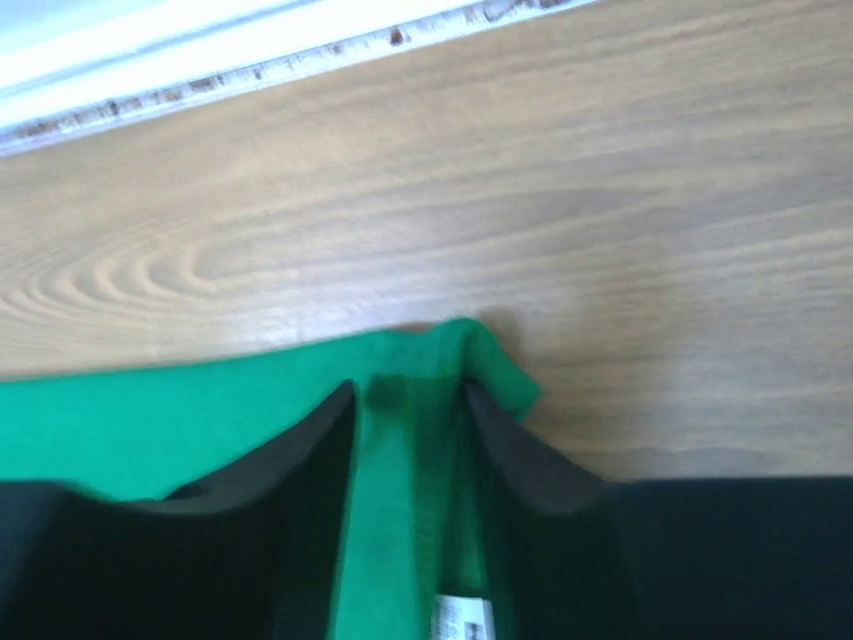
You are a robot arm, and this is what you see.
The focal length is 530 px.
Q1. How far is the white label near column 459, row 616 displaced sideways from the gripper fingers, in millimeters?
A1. right: 14 millimeters

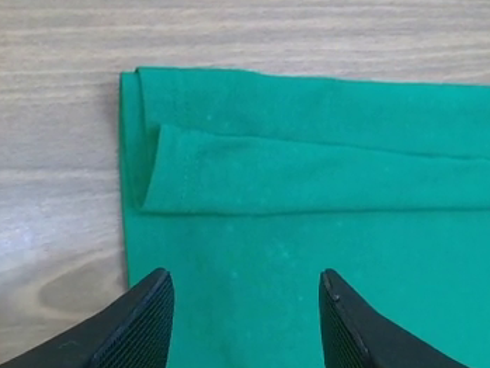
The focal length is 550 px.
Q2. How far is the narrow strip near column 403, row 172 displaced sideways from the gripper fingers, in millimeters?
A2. right: 84 millimeters

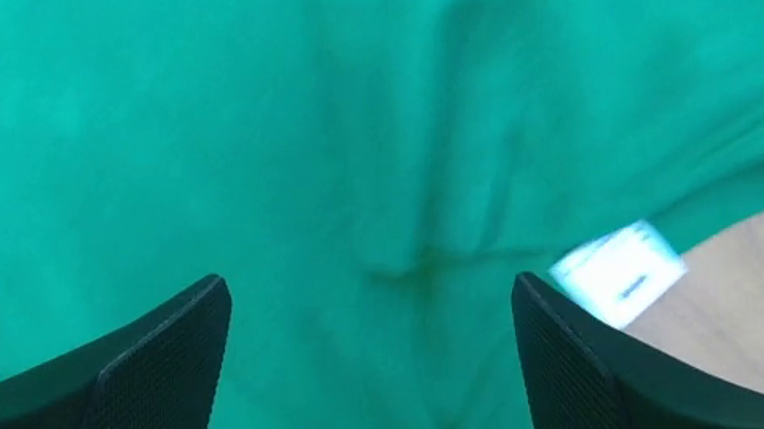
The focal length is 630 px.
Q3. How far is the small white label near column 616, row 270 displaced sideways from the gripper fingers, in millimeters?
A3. right: 85 millimeters

